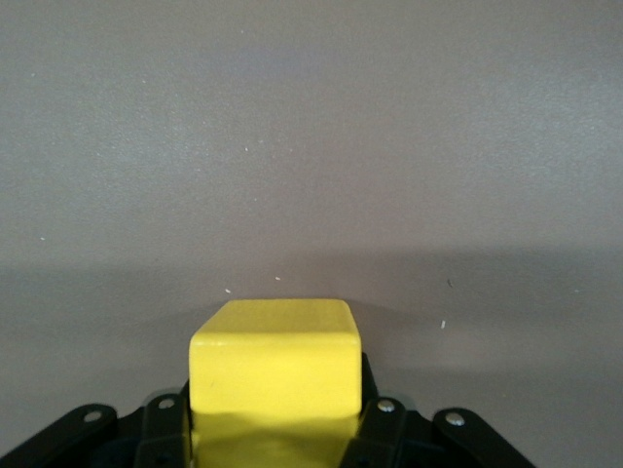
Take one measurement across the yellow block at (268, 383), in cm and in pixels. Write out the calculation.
Actual size ≈ 4.8 cm
Edges: (190, 383), (360, 383)
Size in pixels = 360 − 190 = 170 px
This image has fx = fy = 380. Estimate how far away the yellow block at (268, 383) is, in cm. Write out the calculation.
Distance = focal length × actual size ÷ size in pixels = 380 × 4.8 ÷ 170 = 10.7 cm
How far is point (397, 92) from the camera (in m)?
0.148
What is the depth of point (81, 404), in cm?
16.3
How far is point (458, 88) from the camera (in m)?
0.148
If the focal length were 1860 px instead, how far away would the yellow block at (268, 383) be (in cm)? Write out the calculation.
Distance = focal length × actual size ÷ size in pixels = 1860 × 4.8 ÷ 170 = 52.5 cm
